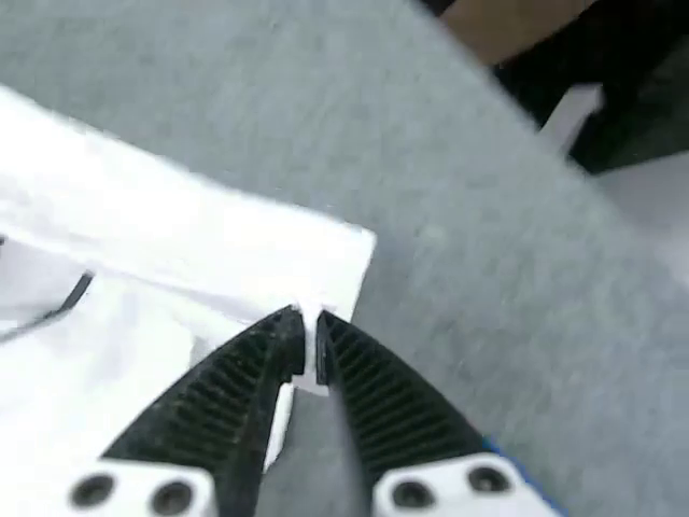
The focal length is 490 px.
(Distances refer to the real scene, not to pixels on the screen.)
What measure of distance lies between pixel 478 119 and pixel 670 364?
0.216m

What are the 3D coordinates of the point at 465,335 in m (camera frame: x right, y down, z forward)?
(0.076, 0.050, 0.292)

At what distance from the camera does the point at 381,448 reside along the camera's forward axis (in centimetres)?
8.4

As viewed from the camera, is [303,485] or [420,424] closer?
[420,424]

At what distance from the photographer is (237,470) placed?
0.082 m

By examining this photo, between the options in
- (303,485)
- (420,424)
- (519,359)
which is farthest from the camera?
(519,359)

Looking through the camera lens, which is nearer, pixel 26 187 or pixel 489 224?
pixel 26 187

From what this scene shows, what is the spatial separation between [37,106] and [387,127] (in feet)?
0.588

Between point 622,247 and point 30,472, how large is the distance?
1.193 ft

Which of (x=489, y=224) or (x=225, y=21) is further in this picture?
(x=489, y=224)

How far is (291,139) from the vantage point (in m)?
0.268

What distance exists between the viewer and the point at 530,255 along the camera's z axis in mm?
311

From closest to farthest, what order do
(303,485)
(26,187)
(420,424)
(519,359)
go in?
(420,424)
(26,187)
(303,485)
(519,359)

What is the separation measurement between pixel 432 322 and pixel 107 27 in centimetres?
23.2

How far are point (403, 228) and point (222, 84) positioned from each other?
12.7 centimetres

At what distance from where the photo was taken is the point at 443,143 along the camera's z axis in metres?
0.298

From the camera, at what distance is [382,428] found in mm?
91

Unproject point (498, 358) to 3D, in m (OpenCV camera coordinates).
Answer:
(0.098, 0.064, 0.297)

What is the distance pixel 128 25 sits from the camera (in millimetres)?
246

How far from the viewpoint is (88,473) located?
7.5cm

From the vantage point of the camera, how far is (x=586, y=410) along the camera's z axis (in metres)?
0.313

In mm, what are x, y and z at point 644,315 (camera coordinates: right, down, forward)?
(209, 43, 335)
